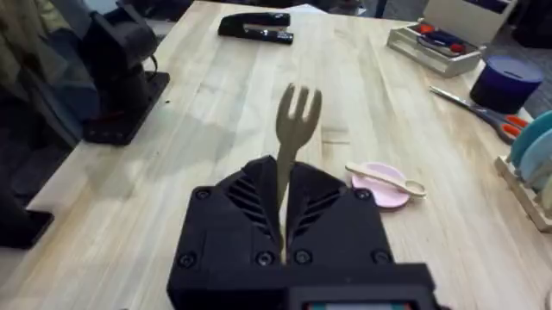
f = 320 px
**Question:** distance camera the spot at (x=59, y=89)
Roughly is fine. Reply in plain English.
**Answer:** I'd say 51 in.

**Question:** the camera and the spot at (x=39, y=286) less than 5 in apart?
**Answer:** no

**Question:** Can you tell if the spot at (x=327, y=232) is more than 3.5 in away from the camera?
**Answer:** yes

**Question:** what is distance between the spot at (x=59, y=89) and the spot at (x=188, y=130)
Roughly is fine. Reply in plain English.
**Answer:** It comes to 44 in.

**Question:** How much further from the camera does the spot at (x=188, y=130) appear to be than the spot at (x=104, y=269)? Roughly is fine. Reply in plain English.
**Answer:** The spot at (x=188, y=130) is 7 in farther back.

**Question:** Estimate depth: the spot at (x=235, y=40). Roughly is fine. Reply in plain English.
**Answer:** 29 in or so.

**Question:** Tell me the distance from the viewpoint to the spot at (x=467, y=182). Roughly is fine. Reply in plain English.
**Answer:** About 18 in from the camera.

**Question:** Distance from the spot at (x=39, y=286) to the spot at (x=235, y=40)? Roughly is fine. Reply in plain English.
**Answer:** roughly 24 in

